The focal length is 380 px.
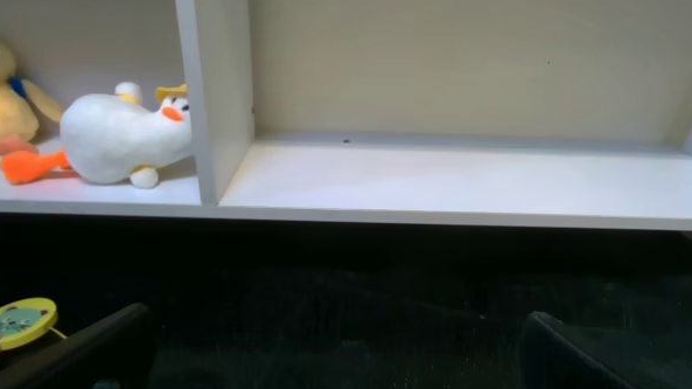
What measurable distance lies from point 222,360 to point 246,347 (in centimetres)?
2.0

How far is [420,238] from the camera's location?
0.43 metres

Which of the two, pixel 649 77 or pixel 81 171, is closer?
pixel 81 171

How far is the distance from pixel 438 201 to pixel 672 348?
0.700 feet

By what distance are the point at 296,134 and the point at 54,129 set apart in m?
0.28

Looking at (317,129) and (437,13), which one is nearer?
(437,13)

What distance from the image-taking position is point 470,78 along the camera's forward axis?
46.8cm

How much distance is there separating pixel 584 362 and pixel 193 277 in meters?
0.35

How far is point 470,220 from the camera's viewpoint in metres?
0.32

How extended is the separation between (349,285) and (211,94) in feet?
0.67

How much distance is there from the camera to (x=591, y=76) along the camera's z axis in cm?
47.3

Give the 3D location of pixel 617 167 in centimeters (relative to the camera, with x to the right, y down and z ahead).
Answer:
(30.3, -3.0, 43.0)

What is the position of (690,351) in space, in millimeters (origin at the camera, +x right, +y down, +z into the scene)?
(268, 122, 302)

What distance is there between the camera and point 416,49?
450 mm

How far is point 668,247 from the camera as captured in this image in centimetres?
43.0

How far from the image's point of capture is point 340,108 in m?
0.48

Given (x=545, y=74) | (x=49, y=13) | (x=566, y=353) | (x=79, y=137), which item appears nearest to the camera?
(x=566, y=353)

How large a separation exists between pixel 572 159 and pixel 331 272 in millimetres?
306

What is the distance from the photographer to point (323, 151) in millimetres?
429

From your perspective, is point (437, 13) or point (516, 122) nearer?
point (437, 13)

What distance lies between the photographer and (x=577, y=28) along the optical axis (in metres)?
0.45

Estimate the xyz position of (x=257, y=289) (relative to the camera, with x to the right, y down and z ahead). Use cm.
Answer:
(-8.2, 8.7, 35.0)

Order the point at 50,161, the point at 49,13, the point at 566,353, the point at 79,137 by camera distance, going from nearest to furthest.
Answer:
the point at 566,353 < the point at 79,137 < the point at 50,161 < the point at 49,13
